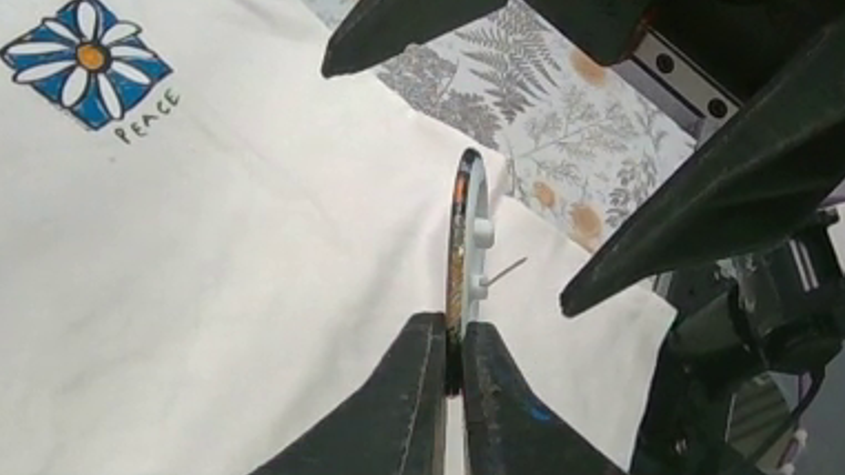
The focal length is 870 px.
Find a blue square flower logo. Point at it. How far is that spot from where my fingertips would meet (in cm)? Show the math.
Where the fingertips would meet: pixel (453, 337), depth ≈ 14.9 cm
Blue square flower logo: pixel (83, 58), depth ≈ 48.9 cm
Forward = object depth - fingertip depth = 48.9 - 14.9 = 34.0 cm
Right of the fingertips ≈ -21.3 cm
Down from the fingertips ≈ -11.6 cm
Distance = √(forward² + right² + down²) = √(34.0² + (-21.3)² + (-11.6)²) = 41.8 cm
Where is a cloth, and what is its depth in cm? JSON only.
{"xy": [92, 240], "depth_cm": 43.7}
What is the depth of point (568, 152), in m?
0.688
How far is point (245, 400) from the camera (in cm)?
43.6
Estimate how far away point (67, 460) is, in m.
0.380
